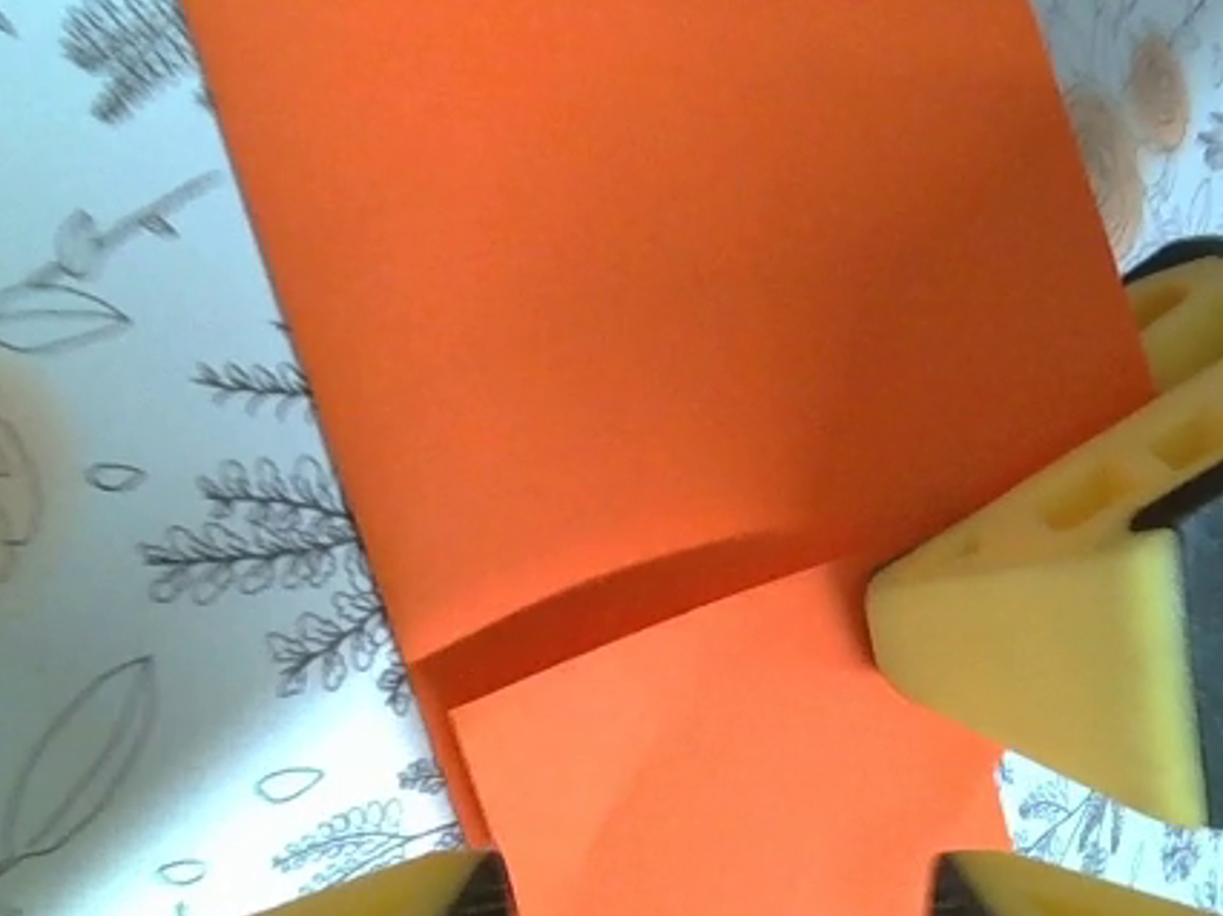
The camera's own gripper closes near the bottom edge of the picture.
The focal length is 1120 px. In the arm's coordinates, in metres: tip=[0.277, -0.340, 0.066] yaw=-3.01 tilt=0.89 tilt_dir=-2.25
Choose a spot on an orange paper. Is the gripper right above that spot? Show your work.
Orange paper: at (653, 153)
Where the gripper would land: (439, 825)
Error right in the image ≈ 0.017 m
Error up in the image ≈ 0.080 m
Image right, in the arm's axes = (cos(yaw), sin(yaw)) = (cos(-3.01), sin(-3.01)) = (-0.991, -0.131)
Image up, in the arm's axes = (-sin(yaw), cos(yaw)) = (0.131, -0.991)
Move = error right × image right + error up × image up = 0.017 × (-0.991, -0.131) + 0.080 × (0.131, -0.991) = (-0.006, -0.082) m
Target = tip + move = (0.277, -0.340) + (-0.006, -0.082) = (0.271, -0.422) m
Length of the move = √((-0.006)² + (-0.082)²) = 0.082 m
Lined up (within 0.02 m)? 0.082 ≥ 0.02, so no
